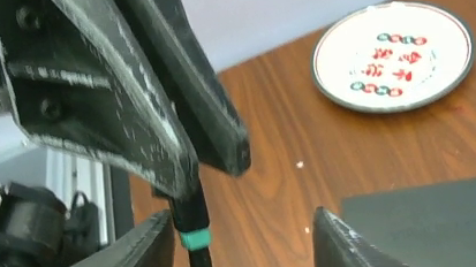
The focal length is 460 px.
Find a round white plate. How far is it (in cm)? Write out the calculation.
Location: (393, 56)
Edge pixels: (314, 57), (474, 57)
Size in pixels = 474 - 314 = 160 px
Real size: about 19.7 cm
Distance = focal length * real size / size in pixels = 460 * 19.7 / 160 = 56.6 cm
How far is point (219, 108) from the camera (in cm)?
11.9
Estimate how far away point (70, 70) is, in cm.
12.9
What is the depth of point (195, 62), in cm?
12.0
